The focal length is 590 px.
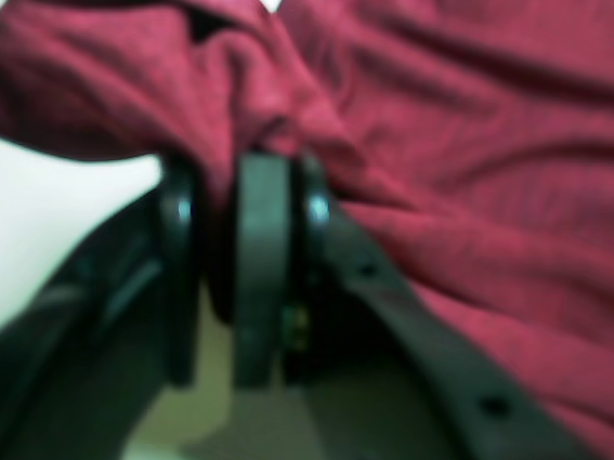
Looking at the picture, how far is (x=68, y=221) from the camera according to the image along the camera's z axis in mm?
192

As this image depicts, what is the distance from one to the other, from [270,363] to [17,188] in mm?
132

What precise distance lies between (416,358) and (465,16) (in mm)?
161

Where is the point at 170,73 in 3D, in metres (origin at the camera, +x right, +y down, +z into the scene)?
(-0.026, -0.029, 0.106)

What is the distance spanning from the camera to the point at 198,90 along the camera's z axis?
4.34 inches

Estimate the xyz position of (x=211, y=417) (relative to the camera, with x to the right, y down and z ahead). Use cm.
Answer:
(-3.1, 5.9, 18.6)

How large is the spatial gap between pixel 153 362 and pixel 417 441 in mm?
48

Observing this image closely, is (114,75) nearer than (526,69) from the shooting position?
Yes

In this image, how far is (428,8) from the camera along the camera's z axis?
0.201m

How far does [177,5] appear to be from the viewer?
11.3 centimetres

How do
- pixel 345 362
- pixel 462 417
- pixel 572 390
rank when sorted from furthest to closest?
pixel 572 390 → pixel 345 362 → pixel 462 417

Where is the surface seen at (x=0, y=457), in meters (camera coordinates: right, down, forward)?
(-0.029, 0.022, 0.053)

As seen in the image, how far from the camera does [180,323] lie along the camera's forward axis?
0.333 feet

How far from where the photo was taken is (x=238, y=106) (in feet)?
0.373

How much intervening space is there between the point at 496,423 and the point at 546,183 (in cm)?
15.5

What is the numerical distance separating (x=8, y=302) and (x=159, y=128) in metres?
0.118

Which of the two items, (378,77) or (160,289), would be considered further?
(378,77)

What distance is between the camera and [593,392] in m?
0.188

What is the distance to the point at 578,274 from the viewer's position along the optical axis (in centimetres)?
19.9

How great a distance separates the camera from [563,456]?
61mm

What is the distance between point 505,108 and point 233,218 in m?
0.129

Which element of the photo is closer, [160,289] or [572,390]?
[160,289]

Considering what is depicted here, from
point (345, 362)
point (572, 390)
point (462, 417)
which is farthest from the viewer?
point (572, 390)
